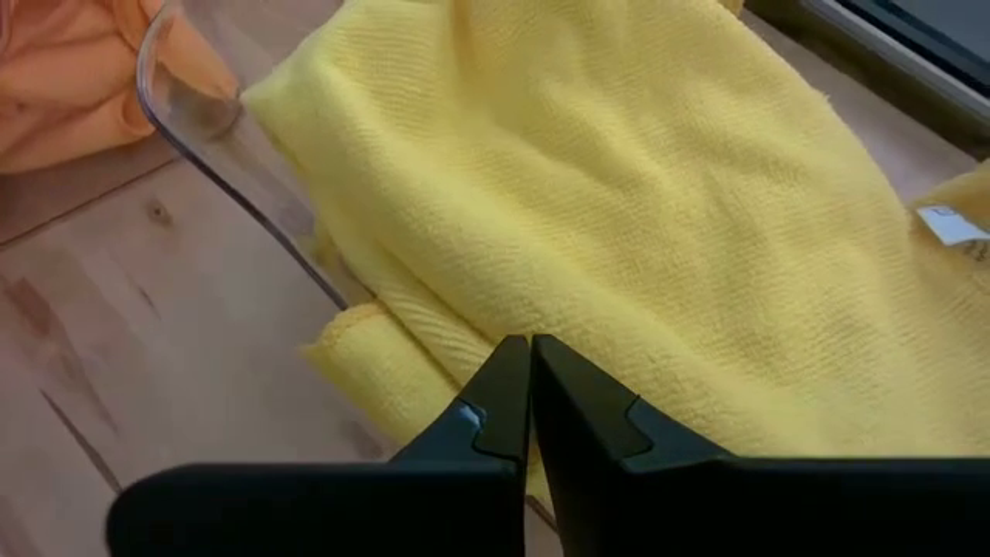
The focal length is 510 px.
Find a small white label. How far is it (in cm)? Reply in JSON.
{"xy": [953, 229], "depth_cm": 14.3}
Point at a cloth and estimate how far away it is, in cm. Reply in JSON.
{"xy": [70, 39], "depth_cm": 20.5}
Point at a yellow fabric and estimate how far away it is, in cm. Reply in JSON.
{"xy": [593, 183], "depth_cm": 14.5}
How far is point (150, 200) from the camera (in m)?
0.238
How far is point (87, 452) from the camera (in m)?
0.207
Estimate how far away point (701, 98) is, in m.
0.146
